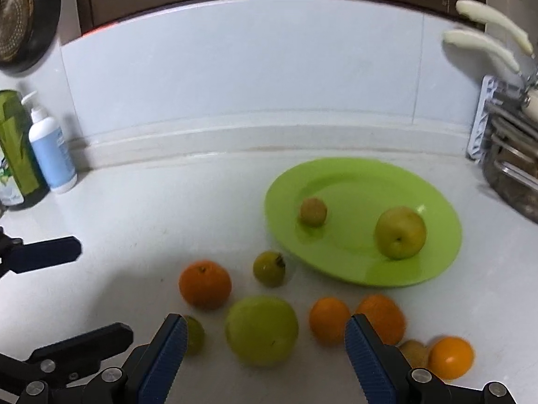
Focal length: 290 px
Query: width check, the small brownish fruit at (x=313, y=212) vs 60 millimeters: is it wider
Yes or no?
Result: no
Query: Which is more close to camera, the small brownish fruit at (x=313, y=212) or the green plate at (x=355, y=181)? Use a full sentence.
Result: Looking at the small brownish fruit at (x=313, y=212) and the green plate at (x=355, y=181), the camera sits closer to the small brownish fruit.
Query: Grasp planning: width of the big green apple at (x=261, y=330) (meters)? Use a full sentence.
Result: A gripper closing on the big green apple at (x=261, y=330) needs an opening of about 0.05 meters.
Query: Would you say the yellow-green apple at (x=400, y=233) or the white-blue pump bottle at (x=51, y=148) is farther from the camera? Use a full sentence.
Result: Measured from the camera, the farther of the yellow-green apple at (x=400, y=233) and the white-blue pump bottle at (x=51, y=148) is the white-blue pump bottle.
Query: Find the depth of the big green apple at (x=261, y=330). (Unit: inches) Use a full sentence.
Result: Seen from the camera, the big green apple at (x=261, y=330) lies at a depth of 7 inches.
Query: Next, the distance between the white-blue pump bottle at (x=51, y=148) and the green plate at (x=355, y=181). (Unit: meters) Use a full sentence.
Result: A straight line from the white-blue pump bottle at (x=51, y=148) to the green plate at (x=355, y=181) would be 0.47 meters long.
